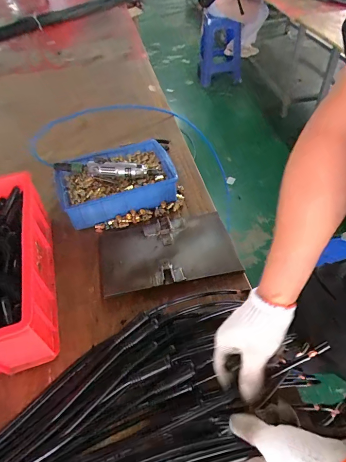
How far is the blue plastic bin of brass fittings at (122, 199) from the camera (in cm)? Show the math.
Opposite edges: (59, 200), (173, 165)
Actual size ≈ 31.9 cm
Size in the image = √((173 - 59)² + (200 - 165)²) = 119 px
Focal length ≈ 300 px
Distance from the camera = focal length × actual size / size in the image = 300 × 31.9 / 119 = 80.4 cm
